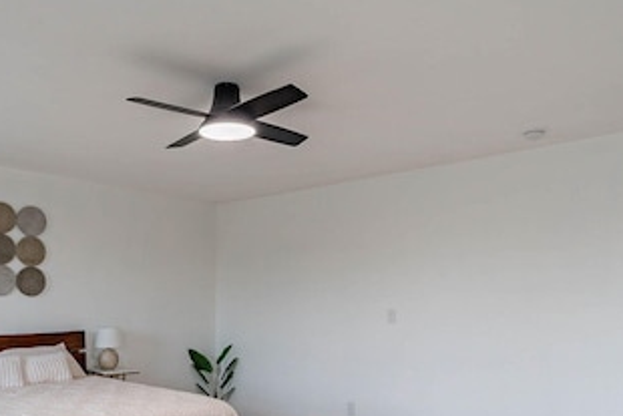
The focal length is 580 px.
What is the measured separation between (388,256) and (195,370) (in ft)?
8.98

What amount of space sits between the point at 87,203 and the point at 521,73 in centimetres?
419

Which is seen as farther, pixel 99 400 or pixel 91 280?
pixel 91 280

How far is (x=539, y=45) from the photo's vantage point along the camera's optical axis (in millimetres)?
2941

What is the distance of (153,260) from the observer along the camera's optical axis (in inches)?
247

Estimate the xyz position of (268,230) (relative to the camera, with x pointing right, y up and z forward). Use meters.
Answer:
(-0.51, -0.28, 6.51)

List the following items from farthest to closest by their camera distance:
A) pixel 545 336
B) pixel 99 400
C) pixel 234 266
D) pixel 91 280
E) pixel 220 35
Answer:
pixel 234 266, pixel 91 280, pixel 545 336, pixel 99 400, pixel 220 35

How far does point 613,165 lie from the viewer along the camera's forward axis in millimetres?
4360

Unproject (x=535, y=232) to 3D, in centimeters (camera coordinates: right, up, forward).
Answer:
(171, -22, 465)

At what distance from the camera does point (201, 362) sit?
6.36m

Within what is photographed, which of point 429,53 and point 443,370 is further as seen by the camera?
point 443,370

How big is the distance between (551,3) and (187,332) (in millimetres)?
5155

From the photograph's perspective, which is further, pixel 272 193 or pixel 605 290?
pixel 272 193

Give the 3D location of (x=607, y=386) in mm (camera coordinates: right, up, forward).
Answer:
(2085, -1289, 4135)

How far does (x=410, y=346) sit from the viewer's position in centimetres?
517

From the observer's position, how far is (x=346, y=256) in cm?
578

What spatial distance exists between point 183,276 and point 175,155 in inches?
89.2

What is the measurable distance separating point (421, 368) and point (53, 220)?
3710 mm

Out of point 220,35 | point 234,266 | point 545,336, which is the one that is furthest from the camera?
point 234,266

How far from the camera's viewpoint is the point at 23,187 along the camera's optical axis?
17.1 ft

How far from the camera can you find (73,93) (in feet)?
11.0

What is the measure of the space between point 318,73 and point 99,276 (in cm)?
365

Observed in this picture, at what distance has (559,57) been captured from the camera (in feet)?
10.1
